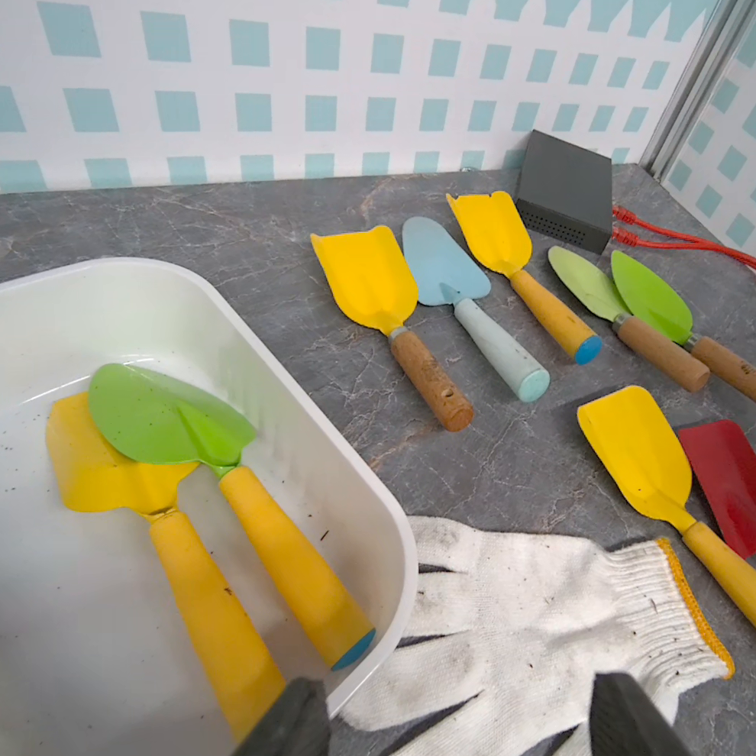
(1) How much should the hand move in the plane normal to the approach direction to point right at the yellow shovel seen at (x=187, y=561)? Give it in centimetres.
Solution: left: 11.8 cm / down: 6.8 cm
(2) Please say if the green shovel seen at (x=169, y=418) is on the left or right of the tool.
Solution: left
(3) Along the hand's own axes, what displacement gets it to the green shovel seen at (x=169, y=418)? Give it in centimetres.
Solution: left: 14.5 cm / down: 3.1 cm / forward: 17.2 cm
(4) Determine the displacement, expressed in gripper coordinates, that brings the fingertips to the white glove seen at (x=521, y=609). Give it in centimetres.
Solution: right: 3.8 cm / down: 12.4 cm / forward: 14.1 cm
